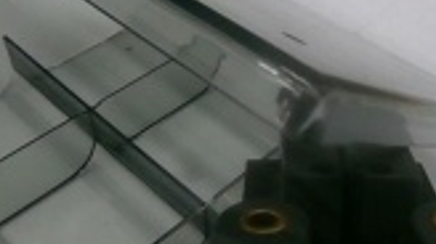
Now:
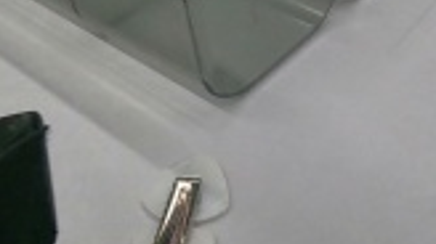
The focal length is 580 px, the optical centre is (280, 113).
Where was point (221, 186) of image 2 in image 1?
out of view
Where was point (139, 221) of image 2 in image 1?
out of view
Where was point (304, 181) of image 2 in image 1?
out of view
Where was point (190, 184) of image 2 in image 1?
out of view
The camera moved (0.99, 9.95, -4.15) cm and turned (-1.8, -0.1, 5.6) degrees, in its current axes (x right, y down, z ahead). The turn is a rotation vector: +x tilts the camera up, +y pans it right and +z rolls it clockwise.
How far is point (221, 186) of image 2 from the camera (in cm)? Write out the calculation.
Same point in image 1: out of view, so can't triangulate
Estimated depth ≈ 15.0 cm
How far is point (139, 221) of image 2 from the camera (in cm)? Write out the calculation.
Same point in image 1: out of view, so can't triangulate
Estimated depth ≈ 14.5 cm
